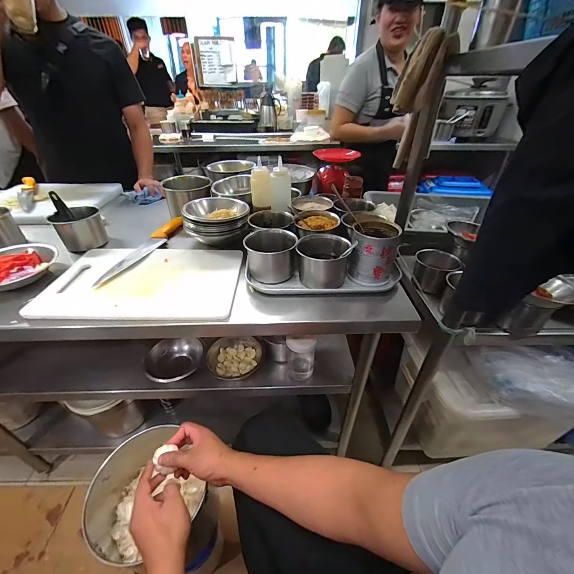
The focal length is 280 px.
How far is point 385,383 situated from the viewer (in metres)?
1.165

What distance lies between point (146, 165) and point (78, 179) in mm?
267

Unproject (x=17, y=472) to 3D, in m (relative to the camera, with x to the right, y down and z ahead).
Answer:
(-1.035, 0.711, 1.071)

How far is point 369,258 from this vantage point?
23.53 inches

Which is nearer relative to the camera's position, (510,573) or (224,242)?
(510,573)

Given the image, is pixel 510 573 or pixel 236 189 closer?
pixel 510 573

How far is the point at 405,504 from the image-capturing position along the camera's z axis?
30.1 centimetres

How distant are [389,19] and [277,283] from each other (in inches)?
53.64

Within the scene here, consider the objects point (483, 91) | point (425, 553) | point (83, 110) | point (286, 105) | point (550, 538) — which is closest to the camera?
point (550, 538)

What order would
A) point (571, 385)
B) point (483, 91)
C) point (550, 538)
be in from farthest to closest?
point (483, 91) > point (571, 385) > point (550, 538)

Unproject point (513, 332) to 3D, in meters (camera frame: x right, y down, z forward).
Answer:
(0.538, 0.109, 0.662)

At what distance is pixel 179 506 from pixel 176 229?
681 mm

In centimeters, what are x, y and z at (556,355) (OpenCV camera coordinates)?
(75.8, 19.1, 78.3)

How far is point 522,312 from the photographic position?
627 mm

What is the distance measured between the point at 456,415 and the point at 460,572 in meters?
0.644

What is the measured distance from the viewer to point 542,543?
0.174m

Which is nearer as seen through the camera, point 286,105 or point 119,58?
point 119,58

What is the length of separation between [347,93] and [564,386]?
1272mm

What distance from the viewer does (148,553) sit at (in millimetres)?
406

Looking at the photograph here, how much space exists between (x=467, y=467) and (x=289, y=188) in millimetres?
687

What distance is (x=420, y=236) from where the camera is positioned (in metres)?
0.924

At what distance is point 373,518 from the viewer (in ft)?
1.123

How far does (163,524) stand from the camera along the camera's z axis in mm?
416
